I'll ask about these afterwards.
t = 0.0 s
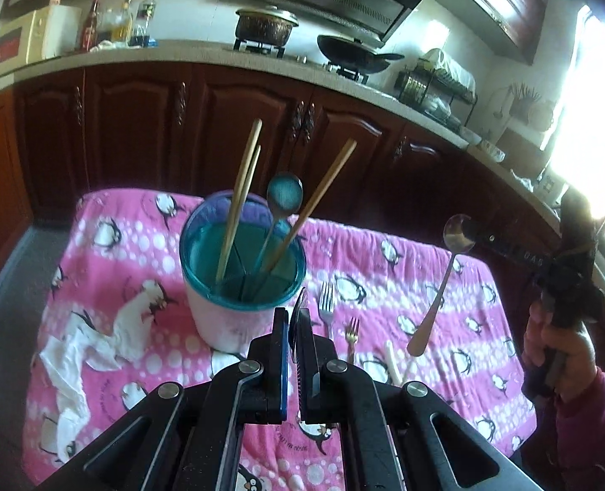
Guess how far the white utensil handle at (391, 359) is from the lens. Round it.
Roughly 32 cm.
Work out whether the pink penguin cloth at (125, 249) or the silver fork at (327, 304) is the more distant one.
The silver fork.
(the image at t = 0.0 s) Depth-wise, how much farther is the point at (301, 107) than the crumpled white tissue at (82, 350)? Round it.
Roughly 62 cm.
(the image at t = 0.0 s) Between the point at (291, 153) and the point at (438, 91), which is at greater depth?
The point at (438, 91).
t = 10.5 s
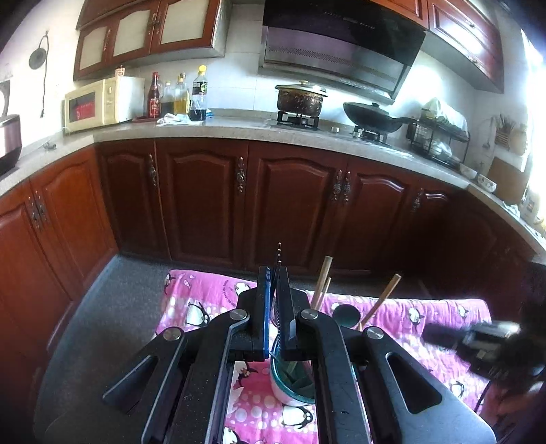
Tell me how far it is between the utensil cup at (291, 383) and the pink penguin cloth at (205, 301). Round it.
Roughly 22 cm.
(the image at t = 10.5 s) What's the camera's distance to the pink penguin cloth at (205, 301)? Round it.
Roughly 37 cm.
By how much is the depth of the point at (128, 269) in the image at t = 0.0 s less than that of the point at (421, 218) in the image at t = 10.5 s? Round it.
63 cm.
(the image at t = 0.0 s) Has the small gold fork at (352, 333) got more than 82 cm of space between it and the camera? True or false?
False.
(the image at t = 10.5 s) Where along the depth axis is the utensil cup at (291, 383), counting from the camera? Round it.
Roughly 22 cm.
